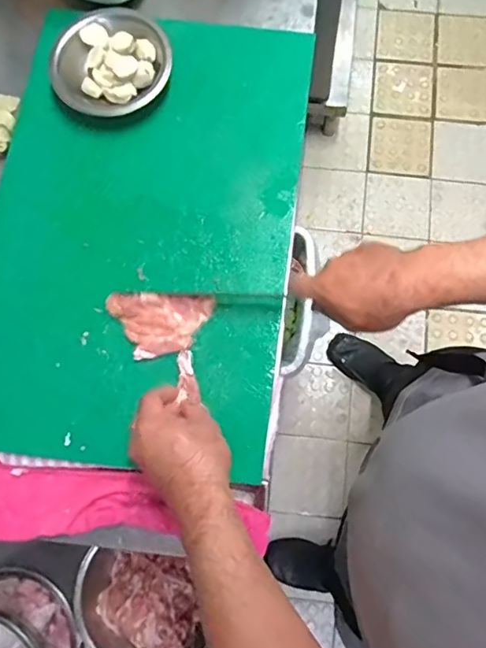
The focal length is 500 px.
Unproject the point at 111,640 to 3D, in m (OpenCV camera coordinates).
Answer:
(-0.200, 0.486, 0.827)

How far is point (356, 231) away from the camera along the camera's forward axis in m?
1.487

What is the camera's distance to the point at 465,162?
148.2 cm

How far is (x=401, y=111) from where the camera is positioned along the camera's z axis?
1.529 m

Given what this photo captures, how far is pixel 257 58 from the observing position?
65.3cm

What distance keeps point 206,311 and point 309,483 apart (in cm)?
95.5

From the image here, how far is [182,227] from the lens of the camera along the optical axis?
621 millimetres

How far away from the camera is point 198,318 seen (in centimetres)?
58.9

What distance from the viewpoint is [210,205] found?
0.622 m

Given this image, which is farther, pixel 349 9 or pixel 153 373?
pixel 349 9

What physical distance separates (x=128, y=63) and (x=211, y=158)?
0.160 metres

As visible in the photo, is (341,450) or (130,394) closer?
(130,394)

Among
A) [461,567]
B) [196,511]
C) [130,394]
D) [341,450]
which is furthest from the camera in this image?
[341,450]

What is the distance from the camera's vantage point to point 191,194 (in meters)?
0.629

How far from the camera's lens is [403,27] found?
1.566 metres

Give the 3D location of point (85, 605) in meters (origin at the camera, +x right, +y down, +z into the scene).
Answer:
(-0.245, 0.441, 0.844)

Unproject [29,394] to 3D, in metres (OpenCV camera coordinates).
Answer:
(-0.246, 0.079, 0.606)

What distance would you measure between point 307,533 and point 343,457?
221mm

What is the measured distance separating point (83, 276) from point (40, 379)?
0.429ft

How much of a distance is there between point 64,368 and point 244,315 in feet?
0.721

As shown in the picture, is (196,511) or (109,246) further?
(109,246)

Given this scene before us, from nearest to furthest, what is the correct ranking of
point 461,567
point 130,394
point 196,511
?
point 461,567 < point 196,511 < point 130,394

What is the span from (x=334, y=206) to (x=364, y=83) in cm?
44.8
